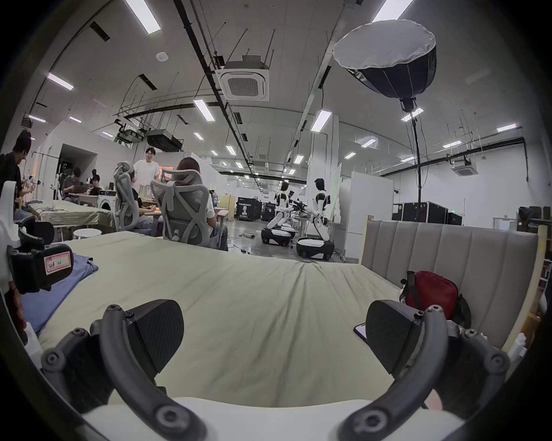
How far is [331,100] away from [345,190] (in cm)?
382.8

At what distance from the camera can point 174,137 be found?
5.433m

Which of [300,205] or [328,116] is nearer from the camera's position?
[300,205]

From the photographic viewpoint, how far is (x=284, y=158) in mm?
7745

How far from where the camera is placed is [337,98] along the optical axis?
14.122 feet

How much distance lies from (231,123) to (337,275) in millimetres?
6001

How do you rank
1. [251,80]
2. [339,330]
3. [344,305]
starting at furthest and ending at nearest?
1. [251,80]
2. [344,305]
3. [339,330]

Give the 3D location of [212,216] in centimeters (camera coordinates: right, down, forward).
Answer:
(-51.1, -3.6, 125.3)

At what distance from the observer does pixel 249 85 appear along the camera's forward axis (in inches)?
97.10

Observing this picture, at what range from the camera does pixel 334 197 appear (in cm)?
350.5

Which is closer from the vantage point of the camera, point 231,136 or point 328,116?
point 328,116

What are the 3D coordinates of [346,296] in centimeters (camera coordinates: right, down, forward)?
(28.6, 31.1, 58.3)

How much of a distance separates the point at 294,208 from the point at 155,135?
603.9 centimetres

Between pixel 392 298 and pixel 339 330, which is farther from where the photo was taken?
pixel 392 298

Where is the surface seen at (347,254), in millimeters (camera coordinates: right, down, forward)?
(1382, 652, 2953)

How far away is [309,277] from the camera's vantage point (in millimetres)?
788

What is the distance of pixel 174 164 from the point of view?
5877 millimetres

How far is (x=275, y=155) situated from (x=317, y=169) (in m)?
2.944

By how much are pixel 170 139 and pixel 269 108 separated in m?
4.191

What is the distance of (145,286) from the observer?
0.418 metres

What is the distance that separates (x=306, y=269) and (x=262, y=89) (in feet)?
11.157

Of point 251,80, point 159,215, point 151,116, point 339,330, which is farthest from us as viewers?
point 151,116

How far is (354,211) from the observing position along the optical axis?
9.439 ft
